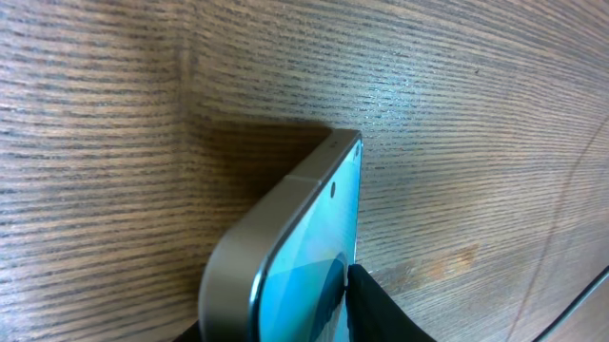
In the left-right direction, the phone is displaced from the claw by 0.4 cm left.
